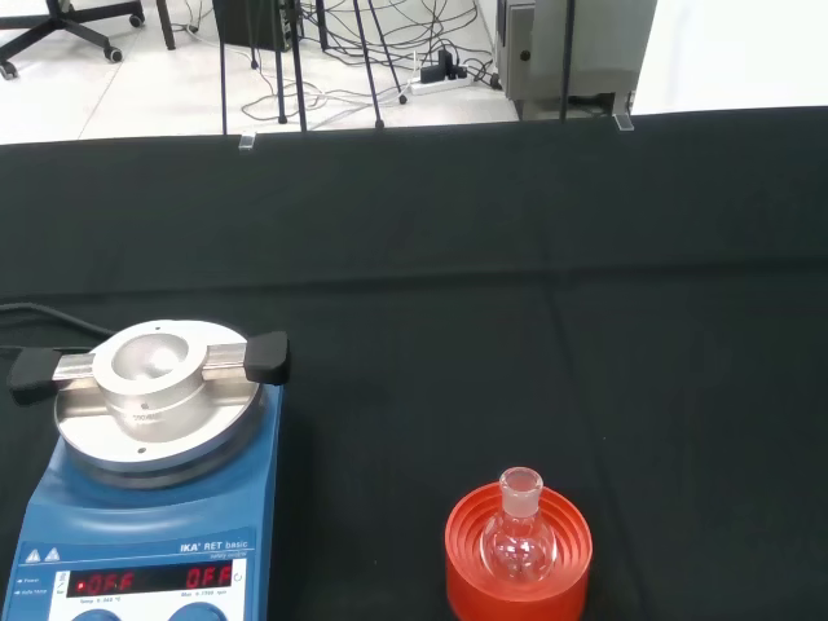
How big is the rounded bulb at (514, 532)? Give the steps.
Physical size ~ 7.4 cm
Endpoints: (502, 474), (526, 583)
Apparent size = sqrt((526 - 502)**2 + (583 - 474)**2) = 112 px
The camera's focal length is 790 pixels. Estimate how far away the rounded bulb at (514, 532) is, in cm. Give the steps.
Depth = focal length * physical size / apparent size = 790 * 7.4 / 112 = 52.2 cm
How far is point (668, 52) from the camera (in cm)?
213.7
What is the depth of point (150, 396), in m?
0.532
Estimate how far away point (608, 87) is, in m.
2.360
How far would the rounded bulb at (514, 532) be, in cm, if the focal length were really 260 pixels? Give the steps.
Depth = focal length * physical size / apparent size = 260 * 7.4 / 112 = 17.2 cm
